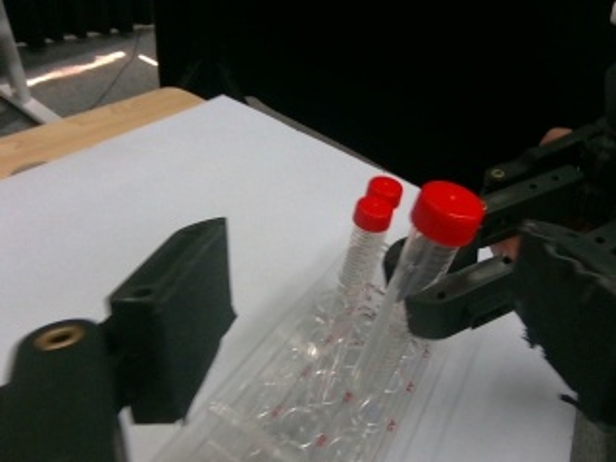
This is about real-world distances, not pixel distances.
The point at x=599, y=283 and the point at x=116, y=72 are 87.5 inches apart.
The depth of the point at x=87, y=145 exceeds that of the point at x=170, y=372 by 16.0 inches.
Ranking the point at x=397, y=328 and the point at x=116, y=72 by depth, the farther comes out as the point at x=116, y=72.
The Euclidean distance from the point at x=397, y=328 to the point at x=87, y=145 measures 17.5 inches.
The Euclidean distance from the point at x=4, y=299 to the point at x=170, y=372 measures 11.4 inches.
